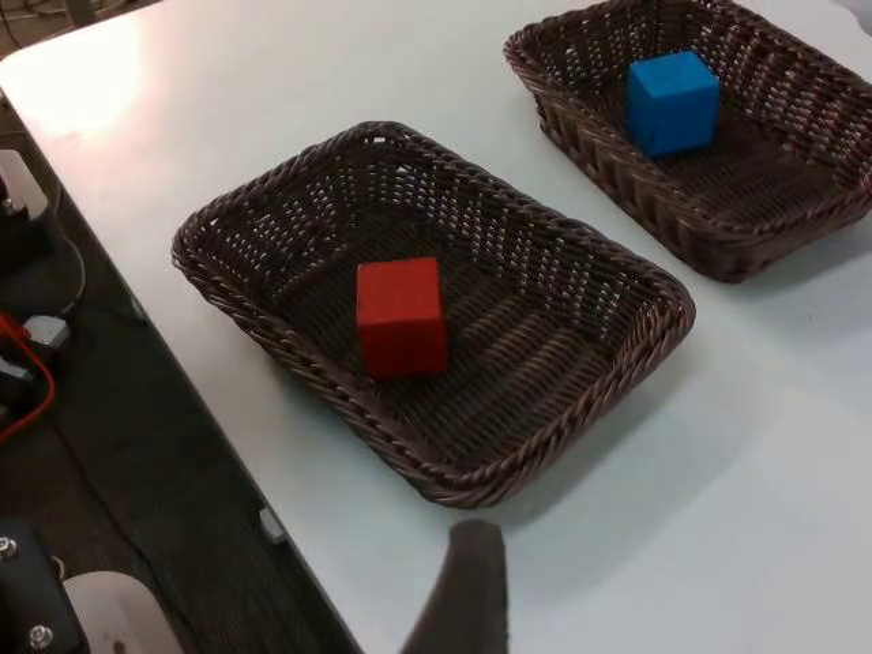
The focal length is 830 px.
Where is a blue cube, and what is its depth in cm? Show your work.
Position in the image: (671, 102)
Edge pixels: (673, 53), (673, 154)
Apparent size = 154 - 53 = 101 px
Real size ≈ 7.3 cm
Depth = focal length * real size / apparent size = 830 * 7.3 / 101 = 60.0 cm
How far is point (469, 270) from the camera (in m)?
0.564
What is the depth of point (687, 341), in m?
0.522
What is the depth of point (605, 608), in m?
0.408
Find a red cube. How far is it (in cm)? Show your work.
Position in the image: (402, 318)
Edge pixels: (395, 261), (406, 375)
Apparent size = sqrt((406 - 395)^2 + (375 - 261)^2) = 115 px
Real size ≈ 6.8 cm
Depth = focal length * real size / apparent size = 830 * 6.8 / 115 = 49.1 cm
